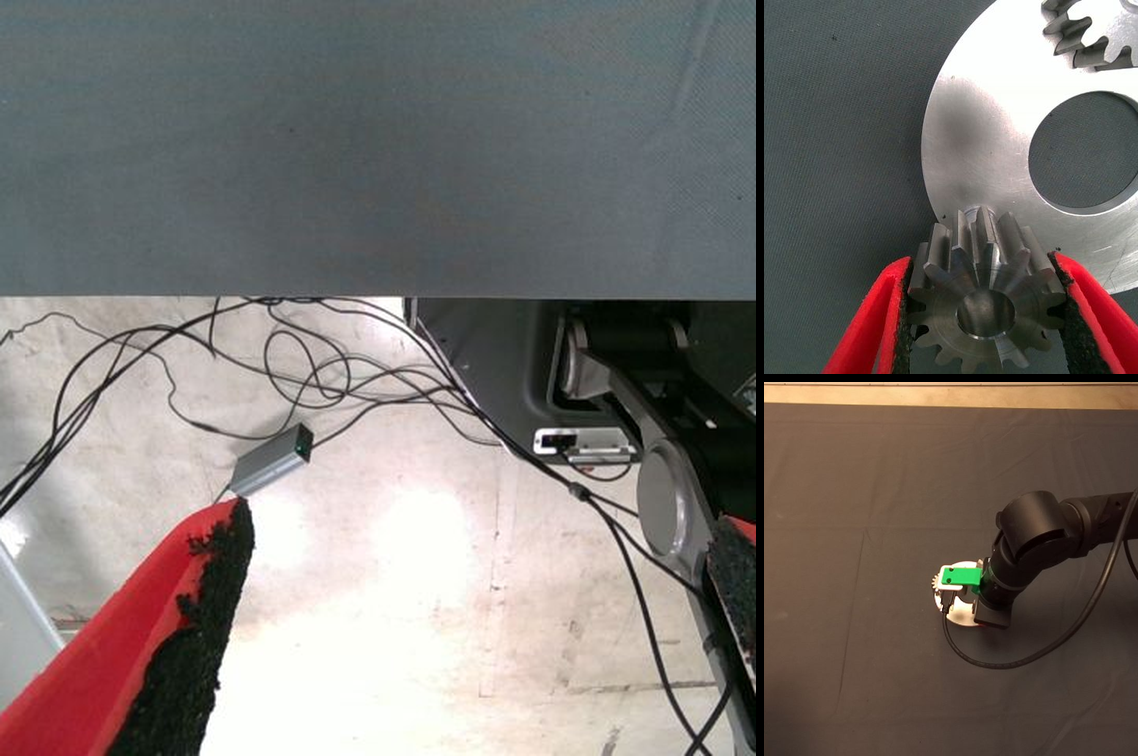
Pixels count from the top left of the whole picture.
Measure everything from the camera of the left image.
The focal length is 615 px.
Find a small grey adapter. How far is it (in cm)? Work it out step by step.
Pixel: (273, 458)
Endpoints: (228, 485), (314, 436)
Size in the image = √((314 − 228)² + (485 − 436)²) = 99 px
True size ≈ 24.0 cm
Depth = focal length × true size / size in the image = 615 × 24.0 / 99 = 149.1 cm
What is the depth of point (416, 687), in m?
2.25
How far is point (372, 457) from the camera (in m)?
1.53
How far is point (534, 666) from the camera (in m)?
2.18
